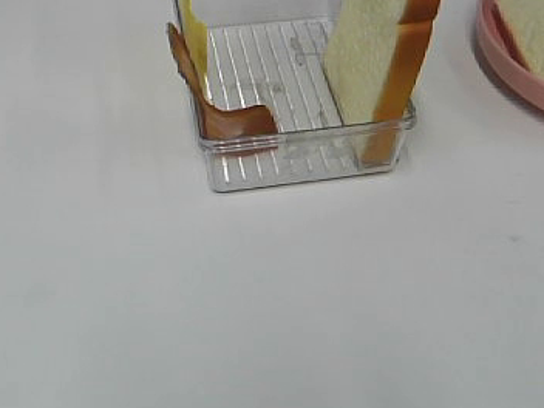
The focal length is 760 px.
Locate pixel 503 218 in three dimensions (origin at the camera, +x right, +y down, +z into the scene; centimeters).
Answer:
(14.2, 0.9, 47.4)

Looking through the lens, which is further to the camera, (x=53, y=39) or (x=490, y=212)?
(x=53, y=39)

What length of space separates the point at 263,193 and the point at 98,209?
4.06 inches

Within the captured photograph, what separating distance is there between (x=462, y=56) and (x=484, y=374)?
0.885ft

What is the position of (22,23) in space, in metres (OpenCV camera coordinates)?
(-0.193, -0.139, 0.586)

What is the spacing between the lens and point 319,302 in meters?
0.428

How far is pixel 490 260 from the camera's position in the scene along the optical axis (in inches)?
17.80

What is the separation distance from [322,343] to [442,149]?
175 millimetres

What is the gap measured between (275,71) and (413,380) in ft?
0.849

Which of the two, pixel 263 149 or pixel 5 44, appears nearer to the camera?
pixel 263 149

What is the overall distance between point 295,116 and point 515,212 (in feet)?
0.518

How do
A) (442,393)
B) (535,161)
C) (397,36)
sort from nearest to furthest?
(442,393)
(397,36)
(535,161)

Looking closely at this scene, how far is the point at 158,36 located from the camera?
582 mm

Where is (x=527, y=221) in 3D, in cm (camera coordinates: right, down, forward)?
(15.6, 1.1, 47.3)

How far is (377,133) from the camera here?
46.6 centimetres

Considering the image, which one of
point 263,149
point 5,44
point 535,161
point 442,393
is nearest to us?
point 442,393

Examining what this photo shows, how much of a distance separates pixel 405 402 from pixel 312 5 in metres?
0.335

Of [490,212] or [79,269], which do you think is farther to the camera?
[490,212]

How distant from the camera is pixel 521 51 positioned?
558 mm

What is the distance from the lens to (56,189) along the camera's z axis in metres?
0.476

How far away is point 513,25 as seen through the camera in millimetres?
575

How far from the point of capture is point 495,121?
0.533 metres

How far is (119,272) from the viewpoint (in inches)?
17.18
